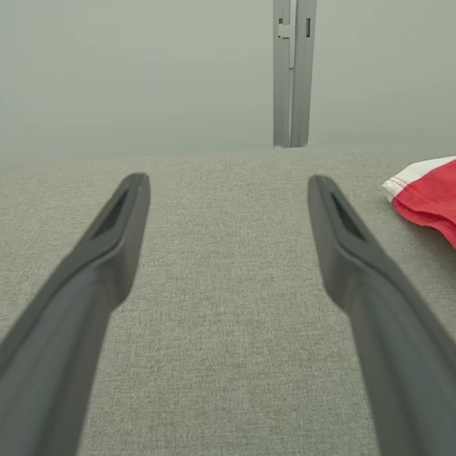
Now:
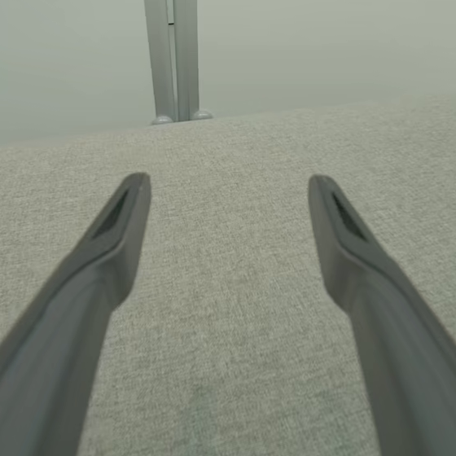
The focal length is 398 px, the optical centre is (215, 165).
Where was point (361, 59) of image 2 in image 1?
[454, 107]
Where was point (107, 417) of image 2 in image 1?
[272, 265]
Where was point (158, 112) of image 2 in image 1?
[274, 144]
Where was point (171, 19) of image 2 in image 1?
[291, 65]
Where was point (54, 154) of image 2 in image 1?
[221, 157]
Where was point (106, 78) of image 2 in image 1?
[238, 113]
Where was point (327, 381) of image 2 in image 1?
hidden
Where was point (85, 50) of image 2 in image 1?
[225, 92]
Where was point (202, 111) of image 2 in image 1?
[310, 142]
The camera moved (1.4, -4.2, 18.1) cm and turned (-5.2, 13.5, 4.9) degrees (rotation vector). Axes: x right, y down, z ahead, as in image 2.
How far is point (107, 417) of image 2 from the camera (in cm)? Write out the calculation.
Same point in image 1: (272, 265)
Lens distortion: small
Corrected for the turn = (272, 265) rotated by (5.2, -13.5, -4.9) degrees = (184, 226)
Shift in y = 226 − 417 = -191 px
Pixels from centre = 226 − 165 = 61 px
Depth = (focal length × move down − pixels from centre × move ahead) / shift = (398 × (-4.2) − 61 × 18.1) / (-191) = (-1671.6 − 1104.1) / (-191) = -2775.7 / (-191) = 14.5 cm
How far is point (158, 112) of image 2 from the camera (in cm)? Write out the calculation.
Same point in image 1: (274, 144)
Lens distortion: small
Corrected for the turn = (274, 144) rotated by (5.2, -13.5, -4.9) degrees = (176, 107)
Shift in x = 176 − 158 = 18 px
Pixels from centre = 176 − 215 = -39 px
Depth = (focal length × move right − pixels from centre × move ahead) / shift = (398 × 1.4 − (-39) × 18.1) / 18 = (557.2 − (-705.9)) / 18 = 1263.1 / 18 = 70.2 cm
